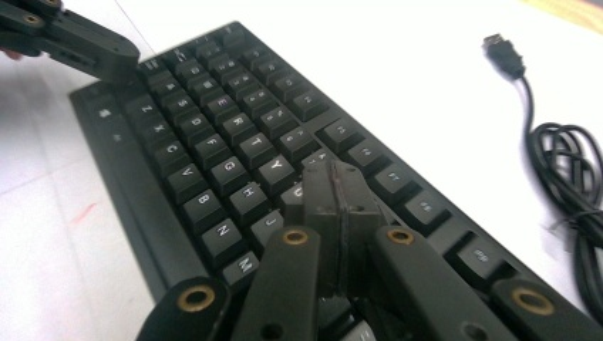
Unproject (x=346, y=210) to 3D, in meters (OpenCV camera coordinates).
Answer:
(0.012, 0.011, 0.080)

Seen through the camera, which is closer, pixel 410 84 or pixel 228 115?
pixel 228 115

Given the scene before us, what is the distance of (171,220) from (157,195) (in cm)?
1.7

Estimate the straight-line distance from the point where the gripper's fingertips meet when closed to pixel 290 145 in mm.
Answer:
52

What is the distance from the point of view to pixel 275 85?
186mm

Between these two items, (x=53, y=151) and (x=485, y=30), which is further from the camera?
(x=485, y=30)

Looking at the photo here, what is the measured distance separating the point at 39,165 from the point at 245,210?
13.9 centimetres

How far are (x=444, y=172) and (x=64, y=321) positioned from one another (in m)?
0.199

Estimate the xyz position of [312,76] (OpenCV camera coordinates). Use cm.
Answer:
(0.8, -6.8, 22.2)

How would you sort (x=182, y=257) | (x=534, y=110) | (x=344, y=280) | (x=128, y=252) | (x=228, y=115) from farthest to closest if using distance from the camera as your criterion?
(x=534, y=110)
(x=228, y=115)
(x=128, y=252)
(x=182, y=257)
(x=344, y=280)

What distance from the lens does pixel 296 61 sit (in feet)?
0.762

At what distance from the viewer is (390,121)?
19.7 cm

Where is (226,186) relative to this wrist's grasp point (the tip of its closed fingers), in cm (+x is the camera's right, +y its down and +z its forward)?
(-4.4, 0.2, 3.5)

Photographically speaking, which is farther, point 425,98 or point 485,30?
point 485,30

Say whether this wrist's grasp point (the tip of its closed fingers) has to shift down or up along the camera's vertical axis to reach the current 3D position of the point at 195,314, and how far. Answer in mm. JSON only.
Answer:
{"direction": "down", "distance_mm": 18}

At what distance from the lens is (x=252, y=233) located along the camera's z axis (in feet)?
0.438

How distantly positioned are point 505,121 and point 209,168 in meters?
0.185

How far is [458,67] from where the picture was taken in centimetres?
22.8

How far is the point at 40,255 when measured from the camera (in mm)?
150

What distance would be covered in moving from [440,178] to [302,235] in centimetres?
12.7

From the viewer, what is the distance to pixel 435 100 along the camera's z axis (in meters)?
0.208

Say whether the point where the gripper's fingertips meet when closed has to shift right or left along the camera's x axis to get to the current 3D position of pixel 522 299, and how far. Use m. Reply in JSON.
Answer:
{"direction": "right", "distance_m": 0.032}

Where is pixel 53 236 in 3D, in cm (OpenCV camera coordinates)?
(-12.6, 3.4, 15.6)

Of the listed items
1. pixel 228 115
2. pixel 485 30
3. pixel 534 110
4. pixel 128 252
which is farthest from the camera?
pixel 485 30

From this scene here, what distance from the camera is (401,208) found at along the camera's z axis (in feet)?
0.452

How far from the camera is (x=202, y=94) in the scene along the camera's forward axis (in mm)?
184

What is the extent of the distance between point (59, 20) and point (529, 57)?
30.8 cm
